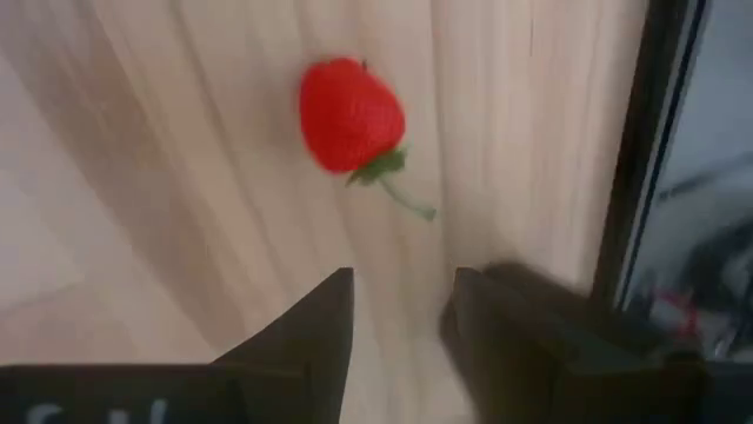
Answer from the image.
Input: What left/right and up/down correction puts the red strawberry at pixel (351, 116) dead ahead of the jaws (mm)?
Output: That's 18 mm to the left and 42 mm up.
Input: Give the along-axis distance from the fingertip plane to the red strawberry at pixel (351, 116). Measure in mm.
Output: The red strawberry at pixel (351, 116): 39 mm.
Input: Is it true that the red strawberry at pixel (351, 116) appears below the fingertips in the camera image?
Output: No.
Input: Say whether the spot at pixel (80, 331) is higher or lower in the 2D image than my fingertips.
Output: The spot at pixel (80, 331) is lower in the 2D image.
